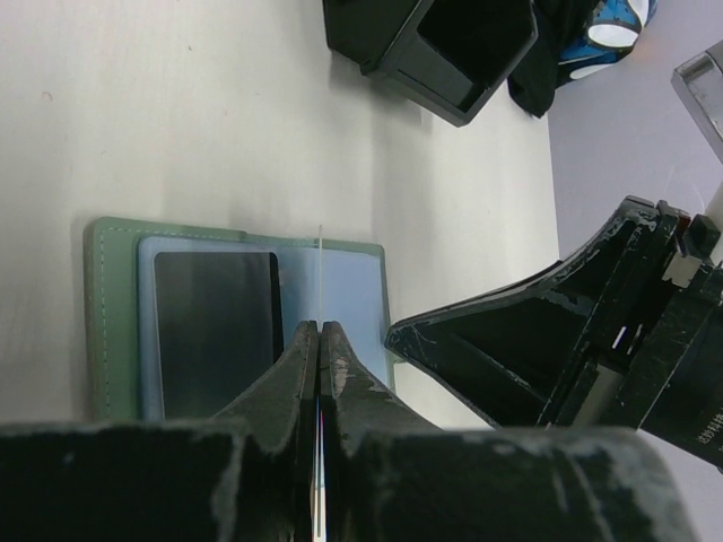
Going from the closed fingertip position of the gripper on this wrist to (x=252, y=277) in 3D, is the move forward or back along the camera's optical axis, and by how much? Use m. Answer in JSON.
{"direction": "forward", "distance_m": 0.025}

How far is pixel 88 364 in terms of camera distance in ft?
0.424

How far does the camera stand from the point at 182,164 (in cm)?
16.4

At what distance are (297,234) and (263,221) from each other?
0.021 m

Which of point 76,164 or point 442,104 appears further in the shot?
point 442,104

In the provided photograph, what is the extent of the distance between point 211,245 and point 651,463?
146 millimetres

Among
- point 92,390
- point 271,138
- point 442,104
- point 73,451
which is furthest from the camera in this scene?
point 442,104

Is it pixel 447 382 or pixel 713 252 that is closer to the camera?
pixel 713 252

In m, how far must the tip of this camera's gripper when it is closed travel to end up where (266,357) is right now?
0.035

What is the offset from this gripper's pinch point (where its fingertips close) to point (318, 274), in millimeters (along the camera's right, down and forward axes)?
(-6, -17, 58)

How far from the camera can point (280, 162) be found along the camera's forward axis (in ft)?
0.683

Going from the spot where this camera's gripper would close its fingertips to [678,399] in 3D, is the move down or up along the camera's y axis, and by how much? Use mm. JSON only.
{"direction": "down", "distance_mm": 23}

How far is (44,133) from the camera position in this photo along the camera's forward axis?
0.413 ft

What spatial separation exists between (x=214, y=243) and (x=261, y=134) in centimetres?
6.1

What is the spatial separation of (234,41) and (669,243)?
0.174m

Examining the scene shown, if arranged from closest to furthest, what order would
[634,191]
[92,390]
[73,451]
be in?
[73,451]
[92,390]
[634,191]

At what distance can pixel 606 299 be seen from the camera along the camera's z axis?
17.1cm

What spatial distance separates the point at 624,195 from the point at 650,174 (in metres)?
0.041

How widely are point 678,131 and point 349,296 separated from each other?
655mm

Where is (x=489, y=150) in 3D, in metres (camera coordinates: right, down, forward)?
(0.116, -0.110, 0.454)

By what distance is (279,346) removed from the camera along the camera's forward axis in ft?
0.588

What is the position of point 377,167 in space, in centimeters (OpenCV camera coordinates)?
(0.9, -5.8, 27.8)

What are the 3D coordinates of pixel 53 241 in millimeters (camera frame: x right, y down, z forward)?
(-83, -8, 125)

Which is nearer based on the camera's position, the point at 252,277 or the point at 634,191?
the point at 252,277

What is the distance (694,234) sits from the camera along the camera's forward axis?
0.534 ft

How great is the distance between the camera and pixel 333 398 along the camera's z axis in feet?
0.286

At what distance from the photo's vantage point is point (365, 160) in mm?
267
